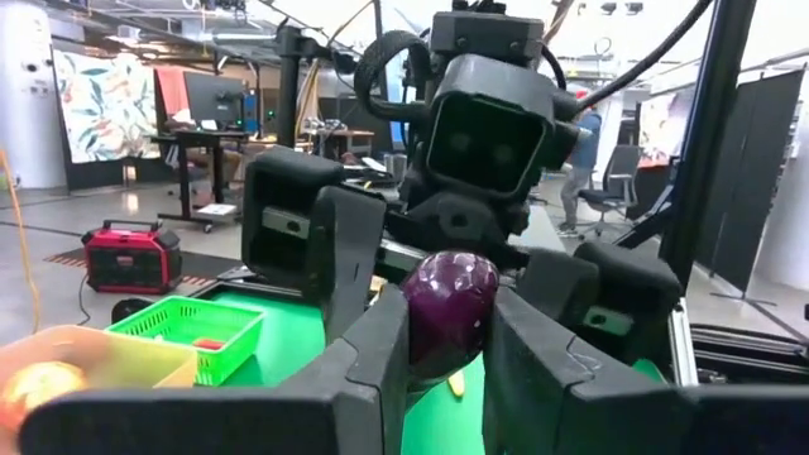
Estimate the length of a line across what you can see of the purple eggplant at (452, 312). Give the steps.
Physical span ≈ 2.8 cm
Endpoints: (447, 250), (458, 369)
Span in pixels = √((458 − 447)² + (369 − 250)²) = 120 px
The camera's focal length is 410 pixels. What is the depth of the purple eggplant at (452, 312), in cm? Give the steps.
Distance from the camera = focal length × physical span / span in pixels = 410 × 2.8 / 120 = 9.6 cm
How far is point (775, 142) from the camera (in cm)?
310.8
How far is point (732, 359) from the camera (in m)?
0.585
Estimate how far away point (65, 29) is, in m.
4.612
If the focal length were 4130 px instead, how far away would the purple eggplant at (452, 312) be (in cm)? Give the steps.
Distance from the camera = focal length × physical span / span in pixels = 4130 × 2.8 / 120 = 96.4 cm
